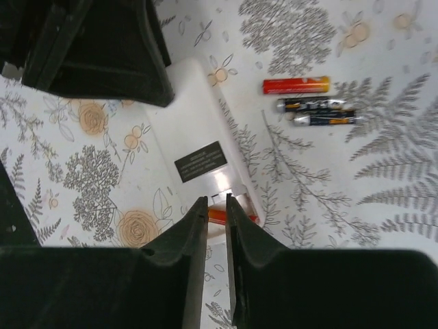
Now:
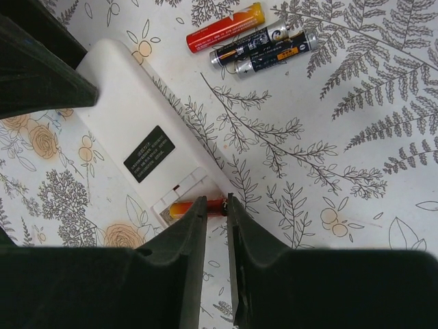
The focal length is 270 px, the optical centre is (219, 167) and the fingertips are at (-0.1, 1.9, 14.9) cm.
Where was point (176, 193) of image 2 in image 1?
[212, 200]
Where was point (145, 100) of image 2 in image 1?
[213, 117]
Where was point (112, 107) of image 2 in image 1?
[181, 114]
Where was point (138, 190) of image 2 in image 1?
[178, 188]
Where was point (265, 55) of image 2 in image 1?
[321, 116]
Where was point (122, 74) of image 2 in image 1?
[199, 90]
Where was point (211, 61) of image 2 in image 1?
[277, 105]
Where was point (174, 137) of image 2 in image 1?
[228, 154]
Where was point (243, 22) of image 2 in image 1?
[312, 87]
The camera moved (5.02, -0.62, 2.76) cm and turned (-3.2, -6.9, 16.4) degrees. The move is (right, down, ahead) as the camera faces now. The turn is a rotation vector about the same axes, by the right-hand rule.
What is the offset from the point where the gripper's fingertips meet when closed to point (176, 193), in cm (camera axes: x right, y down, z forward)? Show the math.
Same point in image 1: (212, 200)
Lens distortion: small
With the camera's turn undone = (212, 200) rotated by (3.2, 6.9, -16.4) degrees = (252, 181)
Disparity in x = 252 − 176 = 76 px
Pixels from centre = 252 − 219 = 33 px
Depth = (focal length × move right − pixels from centre × move ahead) ÷ disparity = (270 × 5.02 − 33 × 2.76) ÷ 76 = (1355.4 − 91.08) ÷ 76 = 1264.32 ÷ 76 = 16.6 cm
Right of the camera = (x − centre x) × depth ÷ focal length = (176 − 219) × 16.6 ÷ 270 = -2.6 cm
Down from the camera = (y − centre y) × depth ÷ focal length = (193 − 167) × 16.6 ÷ 270 = 1.6 cm
From the fingertips = (right, down, depth) − fingertips = (-2.6, 1.6, 16.6) − (-0.1, 1.9, 14.9) = (-2.5, -0.3, 1.7) cm
Between the fingers? maybe
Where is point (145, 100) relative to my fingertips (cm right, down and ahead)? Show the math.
Same point in image 1: (213, 117)
Lens distortion: small
With the camera's turn undone = (213, 117) rotated by (3.2, 6.9, -16.4) degrees = (229, 100)
Disparity in x = 229 − 145 = 84 px
Pixels from centre = 229 − 219 = 10 px
Depth = (focal length × move right − pixels from centre × move ahead) ÷ disparity = (270 × 5.02 − 10 × 2.76) ÷ 84 = (1355.4 − 27.6) ÷ 84 = 1327.8 ÷ 84 = 15.8 cm
Right of the camera = (x − centre x) × depth ÷ focal length = (145 − 219) × 15.8 ÷ 270 = -4.3 cm
Down from the camera = (y − centre y) × depth ÷ focal length = (100 − 167) × 15.8 ÷ 270 = -3.9 cm
From the fingertips = (right, down, depth) − fingertips = (-4.3, -3.9, 15.8) − (-0.1, 1.9, 14.9) = (-4.2, -5.8, 0.9) cm
Between the fingers? no
